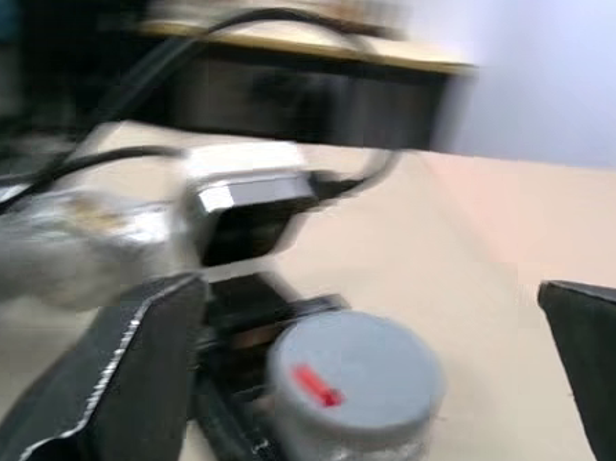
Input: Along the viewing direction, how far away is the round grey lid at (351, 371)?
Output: 0.211 meters
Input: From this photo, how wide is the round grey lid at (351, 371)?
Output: 0.068 meters
